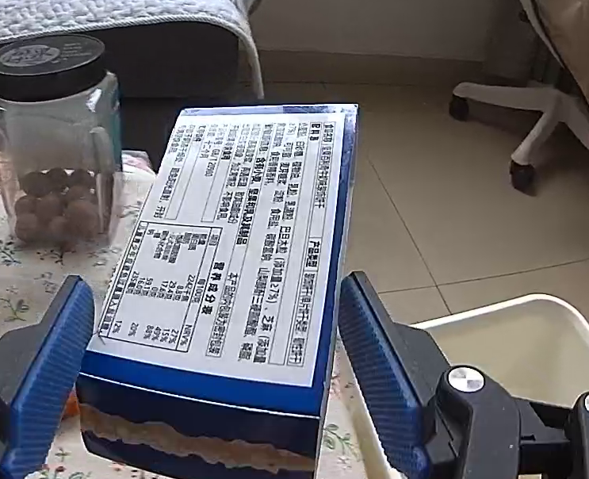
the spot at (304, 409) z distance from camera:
4 inches
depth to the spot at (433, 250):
33 inches
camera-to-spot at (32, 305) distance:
13 inches
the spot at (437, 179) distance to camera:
40 inches
